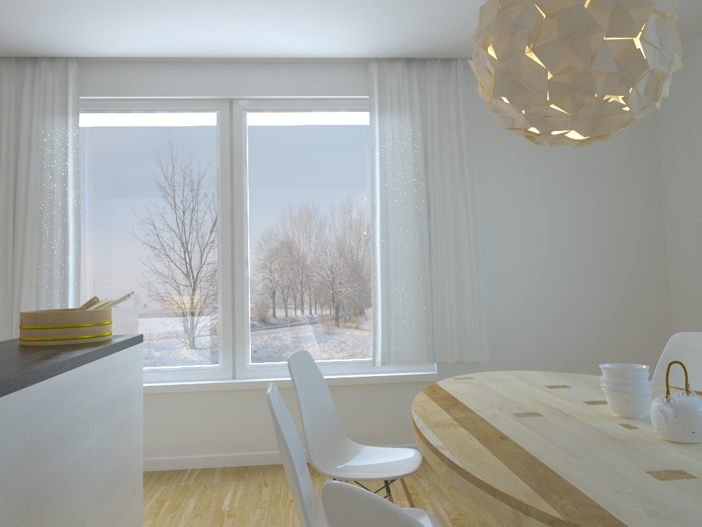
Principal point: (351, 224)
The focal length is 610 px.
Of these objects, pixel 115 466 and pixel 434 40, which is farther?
pixel 434 40

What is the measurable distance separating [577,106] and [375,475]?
148cm

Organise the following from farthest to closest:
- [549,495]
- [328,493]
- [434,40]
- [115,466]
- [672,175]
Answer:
[672,175] → [434,40] → [115,466] → [549,495] → [328,493]

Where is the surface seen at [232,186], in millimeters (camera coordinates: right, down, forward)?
(-824, -271, 4228)

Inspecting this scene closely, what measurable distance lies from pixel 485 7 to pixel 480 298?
2.50 m

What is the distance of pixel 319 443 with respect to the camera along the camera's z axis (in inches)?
95.5

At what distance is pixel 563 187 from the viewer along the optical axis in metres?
4.31

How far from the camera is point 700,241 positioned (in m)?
3.97

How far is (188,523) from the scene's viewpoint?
3.03 meters

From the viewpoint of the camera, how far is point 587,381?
102 inches

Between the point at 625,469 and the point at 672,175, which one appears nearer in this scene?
the point at 625,469

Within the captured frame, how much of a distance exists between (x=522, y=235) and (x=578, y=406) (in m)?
2.27

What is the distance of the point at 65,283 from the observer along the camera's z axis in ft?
12.8

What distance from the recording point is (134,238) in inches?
162

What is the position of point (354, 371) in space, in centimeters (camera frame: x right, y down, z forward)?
(2, 100, 413)

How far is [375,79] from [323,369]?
2.02 m

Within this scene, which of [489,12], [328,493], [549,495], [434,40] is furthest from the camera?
[434,40]

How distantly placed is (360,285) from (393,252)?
362mm

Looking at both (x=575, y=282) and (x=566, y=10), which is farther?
(x=575, y=282)

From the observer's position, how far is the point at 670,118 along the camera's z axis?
14.0 ft

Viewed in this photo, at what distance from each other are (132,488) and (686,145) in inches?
154

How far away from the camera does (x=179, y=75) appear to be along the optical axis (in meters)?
4.15

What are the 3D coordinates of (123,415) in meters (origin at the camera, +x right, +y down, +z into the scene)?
(-0.99, 0.82, 2.62)
